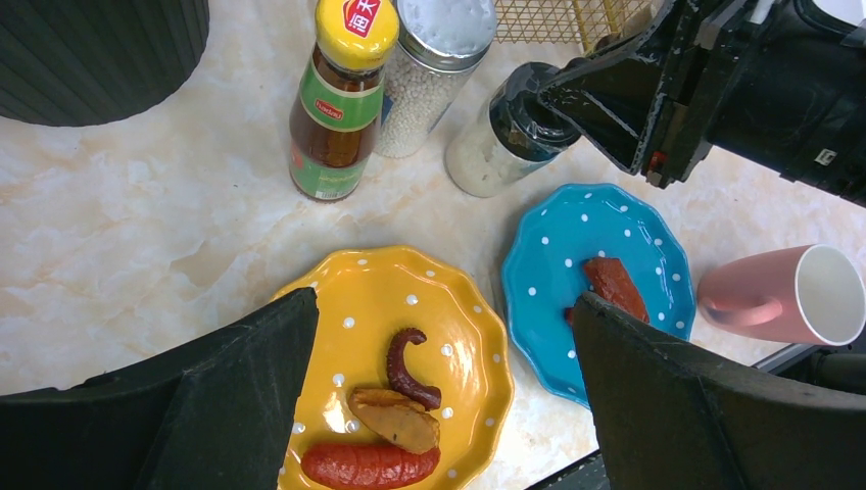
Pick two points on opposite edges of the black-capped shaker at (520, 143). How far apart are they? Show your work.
Actual span ≈ 5.8 cm
Edge pixels: (489, 104), (541, 168)
Span in the image = √((541 − 489)² + (168 − 104)²) = 82 px
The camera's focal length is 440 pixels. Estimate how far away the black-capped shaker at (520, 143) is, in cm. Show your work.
Depth = focal length × actual span ÷ span in the image = 440 × 5.8 ÷ 82 = 31.1 cm
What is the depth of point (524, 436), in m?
0.362
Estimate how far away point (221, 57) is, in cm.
33.9
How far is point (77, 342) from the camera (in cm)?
28.0
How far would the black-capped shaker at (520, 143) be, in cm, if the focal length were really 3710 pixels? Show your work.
Depth = focal length × actual span ÷ span in the image = 3710 × 5.8 ÷ 82 = 262.4 cm
